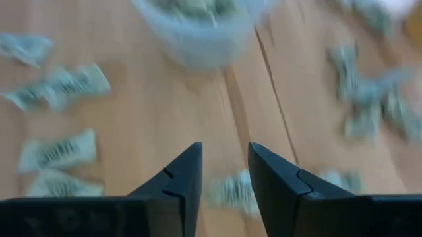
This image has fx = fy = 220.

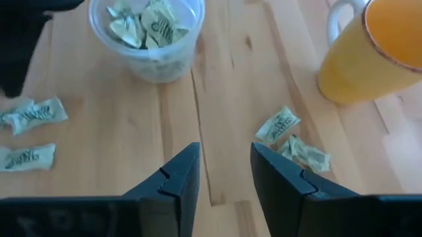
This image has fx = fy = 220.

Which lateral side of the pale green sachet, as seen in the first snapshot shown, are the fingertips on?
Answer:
Right
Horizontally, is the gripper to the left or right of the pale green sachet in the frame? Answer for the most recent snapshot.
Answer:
Right
